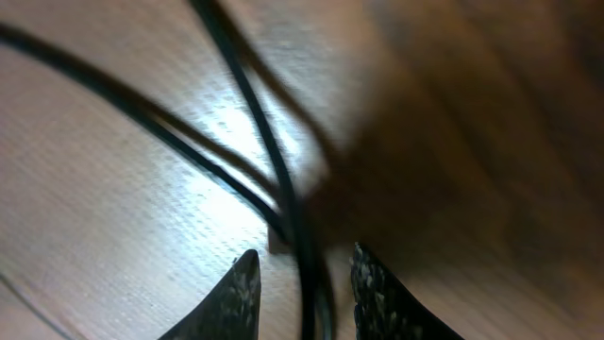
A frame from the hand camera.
Who's closer to the camera, the spot at pixel (142, 307) or the spot at pixel (152, 209)?
That would be the spot at pixel (152, 209).

Who's closer to the camera, the spot at pixel (591, 246) or the spot at pixel (125, 202)?
That would be the spot at pixel (591, 246).

Please report the distance between the lens and the spot at pixel (326, 227). Measure in cm.
I'd say 9.6 centimetres.

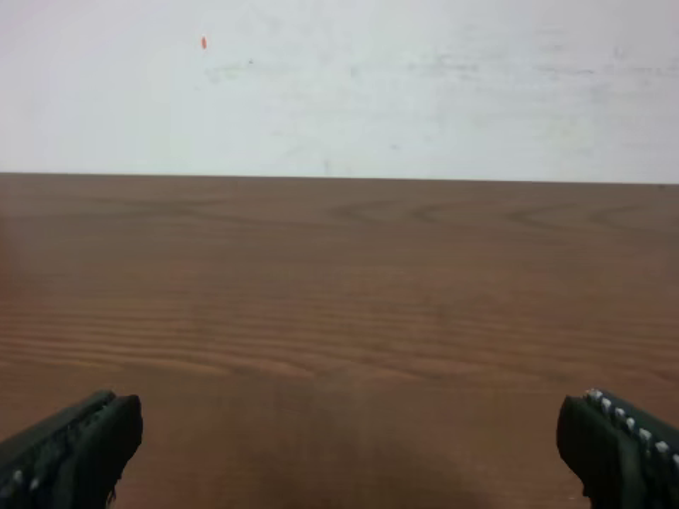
Who's closer to the camera, the spot at pixel (289, 142) or the spot at pixel (405, 235)?
That would be the spot at pixel (405, 235).

Please report the distance between the lens and the spot at pixel (541, 89). Measure in cm.
I'd say 54.6 centimetres.

